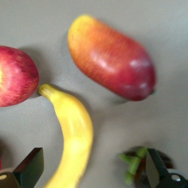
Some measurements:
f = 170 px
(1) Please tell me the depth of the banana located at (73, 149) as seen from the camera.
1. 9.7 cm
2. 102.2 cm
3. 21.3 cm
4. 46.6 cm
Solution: 3
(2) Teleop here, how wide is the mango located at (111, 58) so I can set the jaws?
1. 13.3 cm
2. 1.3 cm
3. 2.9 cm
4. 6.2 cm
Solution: 4
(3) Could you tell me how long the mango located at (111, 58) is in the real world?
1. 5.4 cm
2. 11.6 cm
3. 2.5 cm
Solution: 2
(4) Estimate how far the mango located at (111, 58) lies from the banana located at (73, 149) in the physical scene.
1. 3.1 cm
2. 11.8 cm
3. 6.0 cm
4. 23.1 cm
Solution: 2
